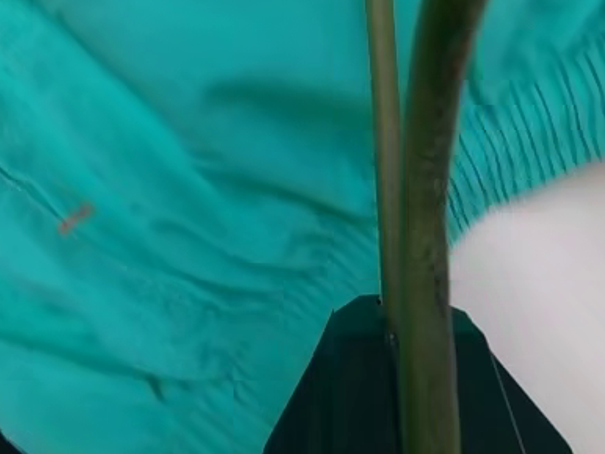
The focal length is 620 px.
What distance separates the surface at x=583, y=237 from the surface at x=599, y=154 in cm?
Close to 2.2 cm.
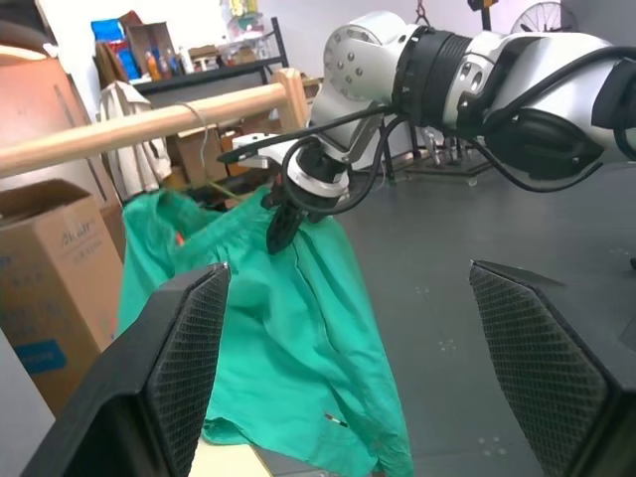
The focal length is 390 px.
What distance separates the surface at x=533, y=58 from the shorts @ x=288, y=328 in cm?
Close to 30.0 cm.
